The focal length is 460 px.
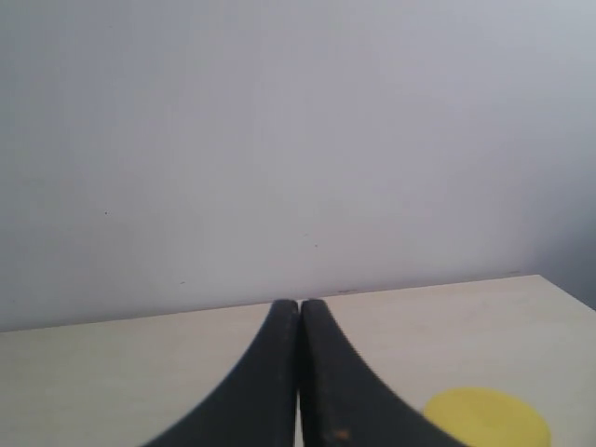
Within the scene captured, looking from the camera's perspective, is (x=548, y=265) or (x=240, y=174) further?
(x=548, y=265)

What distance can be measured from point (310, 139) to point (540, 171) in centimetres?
36.2

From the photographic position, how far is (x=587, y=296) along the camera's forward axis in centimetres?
80.5

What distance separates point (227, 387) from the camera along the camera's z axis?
3.00 inches

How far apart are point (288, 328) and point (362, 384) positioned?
0.080 feet

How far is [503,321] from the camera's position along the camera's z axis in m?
0.614

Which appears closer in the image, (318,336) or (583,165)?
(318,336)

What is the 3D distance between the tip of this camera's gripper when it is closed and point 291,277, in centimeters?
60.7

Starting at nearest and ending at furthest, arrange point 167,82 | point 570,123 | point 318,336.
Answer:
point 318,336 → point 167,82 → point 570,123

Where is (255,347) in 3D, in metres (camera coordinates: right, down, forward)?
(-0.008, 0.028, 0.090)

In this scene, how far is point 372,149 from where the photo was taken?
2.187ft

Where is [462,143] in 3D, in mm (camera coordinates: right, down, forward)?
(244, -91, 680)

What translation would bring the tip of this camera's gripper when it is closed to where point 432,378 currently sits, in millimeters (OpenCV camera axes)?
(149, 157, 386)

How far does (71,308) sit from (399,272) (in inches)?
19.98

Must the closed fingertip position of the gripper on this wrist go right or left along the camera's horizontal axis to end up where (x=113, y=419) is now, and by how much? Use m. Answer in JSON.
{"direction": "left", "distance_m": 0.188}

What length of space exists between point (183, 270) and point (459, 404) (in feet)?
1.374

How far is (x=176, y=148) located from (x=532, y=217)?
0.558 m

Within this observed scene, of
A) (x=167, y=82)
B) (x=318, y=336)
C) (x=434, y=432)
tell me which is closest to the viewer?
(x=434, y=432)

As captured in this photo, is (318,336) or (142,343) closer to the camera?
(318,336)

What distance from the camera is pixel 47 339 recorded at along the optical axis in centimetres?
64.3

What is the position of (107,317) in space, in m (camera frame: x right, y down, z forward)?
(-0.288, 0.169, 0.704)

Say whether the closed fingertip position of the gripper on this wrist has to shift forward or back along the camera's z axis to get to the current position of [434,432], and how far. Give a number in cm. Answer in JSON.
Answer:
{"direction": "back", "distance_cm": 5.6}

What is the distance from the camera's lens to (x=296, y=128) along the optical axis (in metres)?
0.644

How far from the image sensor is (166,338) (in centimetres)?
62.7

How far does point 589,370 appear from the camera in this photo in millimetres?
504

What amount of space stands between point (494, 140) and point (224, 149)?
39.7 centimetres

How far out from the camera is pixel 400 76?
25.04 inches
